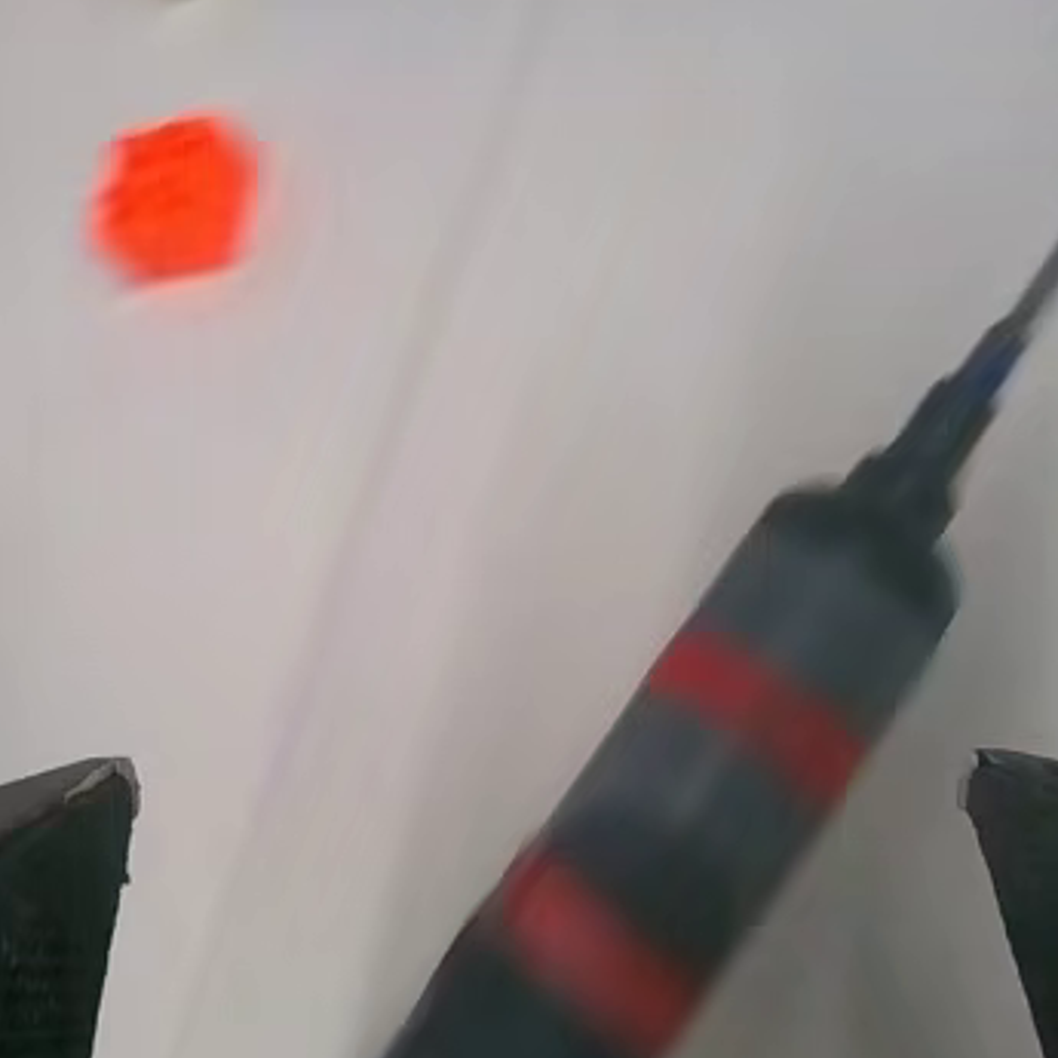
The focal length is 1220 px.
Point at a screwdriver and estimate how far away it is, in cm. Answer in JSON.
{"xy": [587, 958], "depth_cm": 14.0}
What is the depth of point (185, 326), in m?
0.291
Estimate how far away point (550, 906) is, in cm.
14.5
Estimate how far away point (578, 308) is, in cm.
23.9
